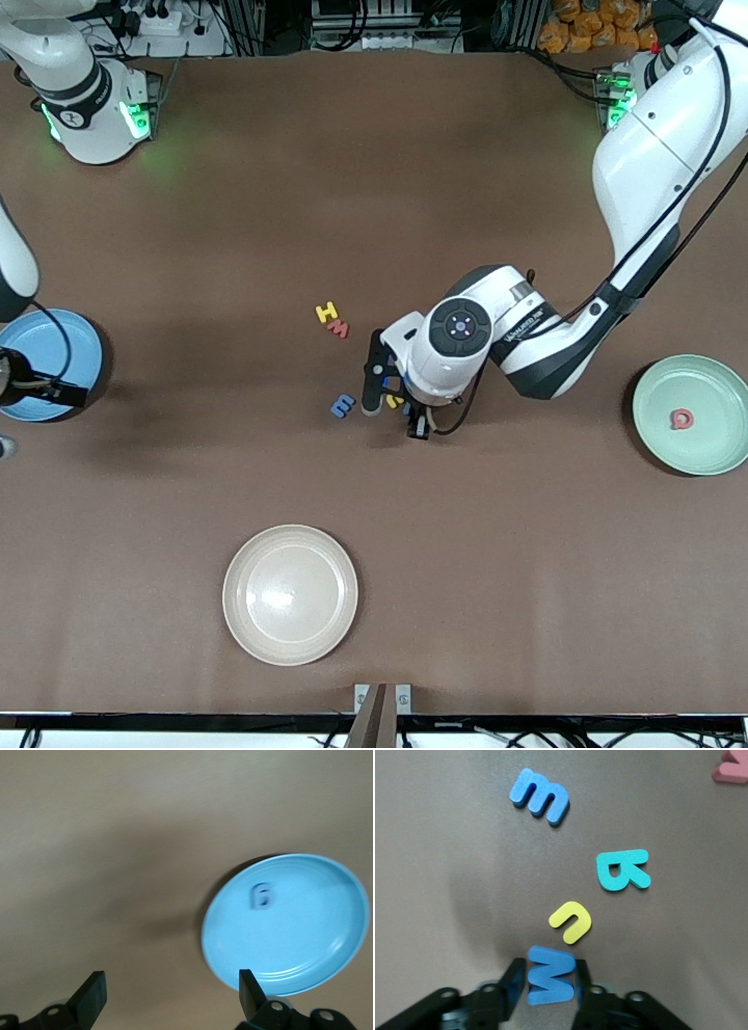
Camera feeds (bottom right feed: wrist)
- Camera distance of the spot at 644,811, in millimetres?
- The camera is 155mm from the spot at 644,811.
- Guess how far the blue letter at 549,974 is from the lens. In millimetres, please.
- Approximately 149mm.
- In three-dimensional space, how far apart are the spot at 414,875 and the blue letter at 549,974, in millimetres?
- Just about 116mm.
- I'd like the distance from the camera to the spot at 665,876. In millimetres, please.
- Somewhere near 156mm.
